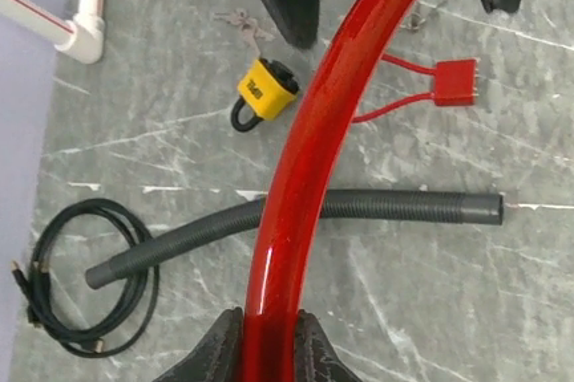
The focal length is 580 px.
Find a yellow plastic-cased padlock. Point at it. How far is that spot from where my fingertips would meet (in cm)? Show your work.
Where the fingertips would meet: pixel (272, 321), depth ~ 14.9 cm
Yellow plastic-cased padlock: pixel (267, 85), depth ~ 50.5 cm
Forward = object depth - fingertip depth = 50.5 - 14.9 = 35.6 cm
Right of the fingertips ~ -1.9 cm
Down from the fingertips ~ -16.6 cm
Distance = sqrt(forward**2 + right**2 + down**2) = sqrt(35.6**2 + (-1.9)**2 + (-16.6)**2) = 39.3 cm
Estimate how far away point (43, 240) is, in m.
0.632
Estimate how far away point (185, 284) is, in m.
0.557
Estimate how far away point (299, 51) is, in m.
0.529
